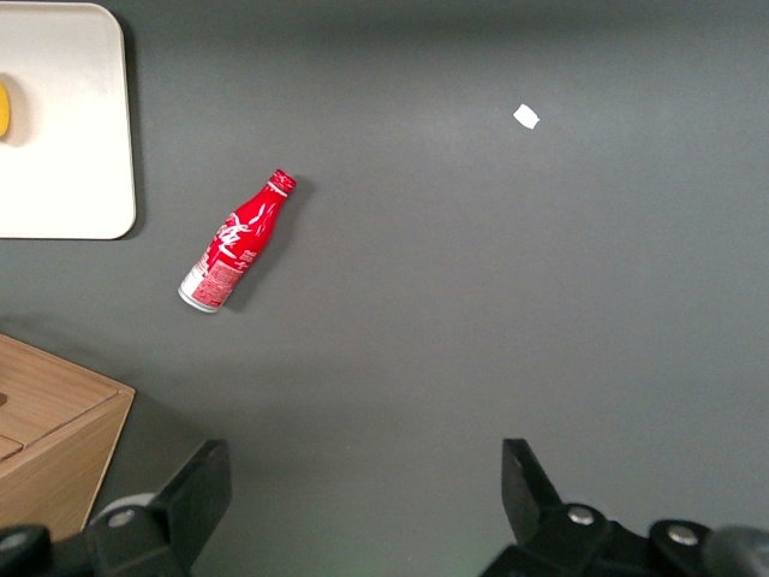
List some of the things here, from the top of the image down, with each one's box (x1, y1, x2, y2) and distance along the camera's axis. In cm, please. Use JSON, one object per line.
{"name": "white tray", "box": [0, 2, 135, 239], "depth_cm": 56.1}
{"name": "white paper piece", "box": [513, 103, 540, 130], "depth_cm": 55.1}
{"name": "red bottle", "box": [178, 169, 296, 313], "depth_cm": 51.9}
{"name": "wooden box", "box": [0, 335, 133, 540], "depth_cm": 48.2}

